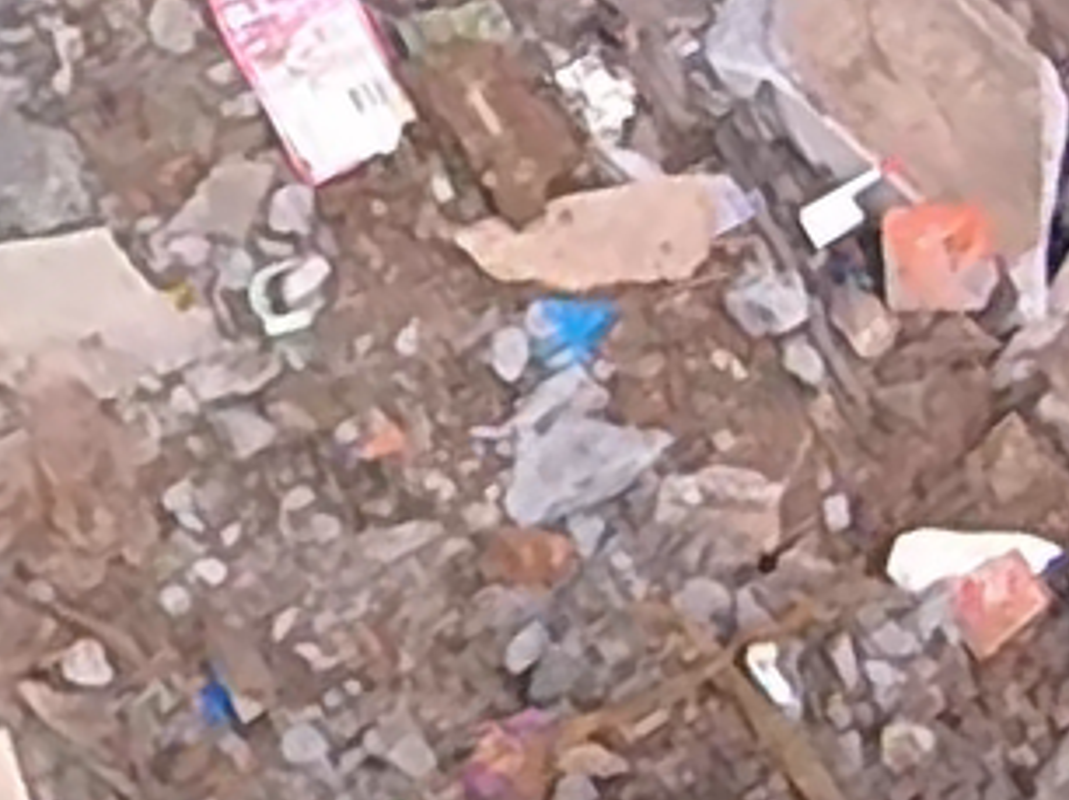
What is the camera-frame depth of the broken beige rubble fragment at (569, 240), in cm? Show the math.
Edges: (455, 245), (716, 216)
Real span across the line of sight ≈ 19.5 cm
Apparent span = √((716 - 455)² + (245 - 216)²) = 263 px
Focal length ≈ 2030 px
Depth = focal length · real span / apparent span = 2030 · 19.5 / 263 = 150.5 cm
